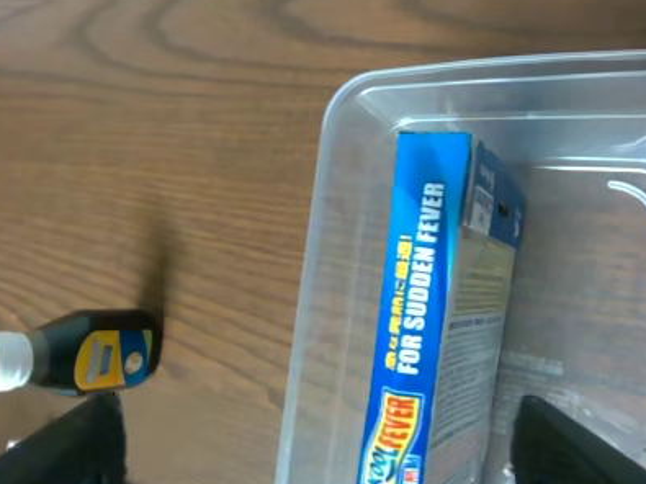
Input: Would the bottle at pixel x=90, y=352 be on the right or left hand side of a person facing the camera head-on?
Output: right
Input: From the camera's view, is it false that the bottle at pixel x=90, y=352 is to the right of the gripper?
Output: yes
